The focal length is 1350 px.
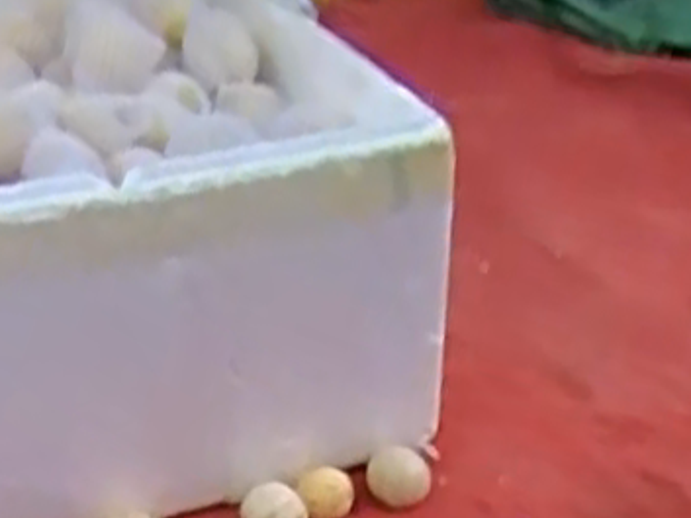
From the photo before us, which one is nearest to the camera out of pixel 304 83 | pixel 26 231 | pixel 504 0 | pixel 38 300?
pixel 26 231

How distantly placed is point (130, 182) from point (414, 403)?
0.315 metres

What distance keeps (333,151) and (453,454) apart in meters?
0.319

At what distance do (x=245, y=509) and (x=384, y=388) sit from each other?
15.3 cm

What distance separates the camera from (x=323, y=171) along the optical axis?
0.951 metres

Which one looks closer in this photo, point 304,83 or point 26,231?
point 26,231

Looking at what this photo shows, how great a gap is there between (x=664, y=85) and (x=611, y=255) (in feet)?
1.285

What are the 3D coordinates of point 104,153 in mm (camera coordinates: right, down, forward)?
(-179, -78, 1019)

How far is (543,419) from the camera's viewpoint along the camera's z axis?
1.166 metres

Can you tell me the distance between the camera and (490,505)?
105.8cm

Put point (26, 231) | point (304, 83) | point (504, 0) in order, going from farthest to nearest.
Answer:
point (504, 0)
point (304, 83)
point (26, 231)

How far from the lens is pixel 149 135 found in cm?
110.3

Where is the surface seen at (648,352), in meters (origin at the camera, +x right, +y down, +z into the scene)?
(0.289, 0.089, 1.273)

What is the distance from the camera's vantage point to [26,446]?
102.1cm

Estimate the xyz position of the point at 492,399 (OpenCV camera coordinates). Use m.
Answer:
(0.130, 0.125, 1.189)

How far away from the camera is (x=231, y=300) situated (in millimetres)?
1011

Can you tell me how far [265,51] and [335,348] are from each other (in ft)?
1.083

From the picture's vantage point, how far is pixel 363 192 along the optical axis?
0.982 meters

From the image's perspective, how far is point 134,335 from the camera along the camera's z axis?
39.81 inches

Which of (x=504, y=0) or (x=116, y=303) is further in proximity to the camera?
(x=504, y=0)

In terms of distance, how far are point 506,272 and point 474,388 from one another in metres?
0.265

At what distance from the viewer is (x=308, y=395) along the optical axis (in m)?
1.080
